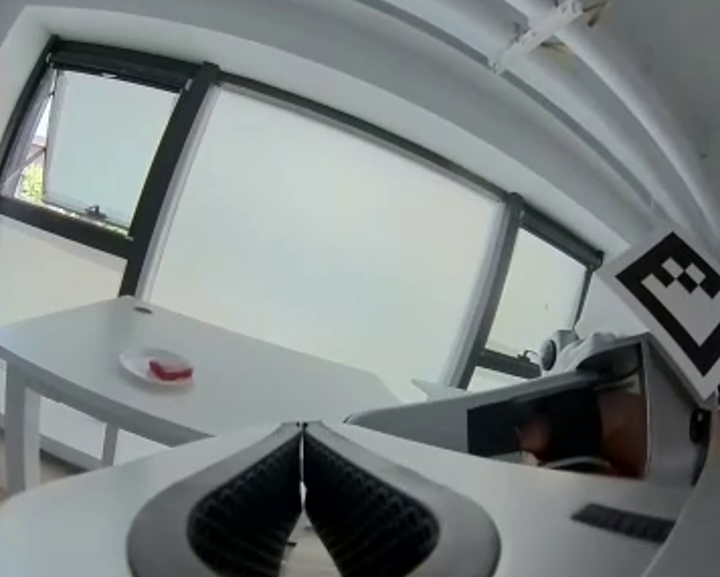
I'm trying to tell which is farther from the camera, point [492, 197] or the distant plate @ [140, 367].
=> point [492, 197]
How much distance separates the camera from point [73, 37] in inches? Just the number.
=> 31.4
Length of the straight line joining the distant plate @ [140, 367] and point [140, 401] in inches? Just the number.
=> 4.4
Depth reading at point [142, 219] in inches? Just the number.
=> 40.9
what is distance of point [140, 401] to the camera
Use inches. Just the number.
=> 14.7
Say which is more distant from the camera: point [393, 377] or point [265, 90].
=> point [393, 377]
the camera and point [397, 53] less than 60 in apart? Answer yes or no.
=> Yes.
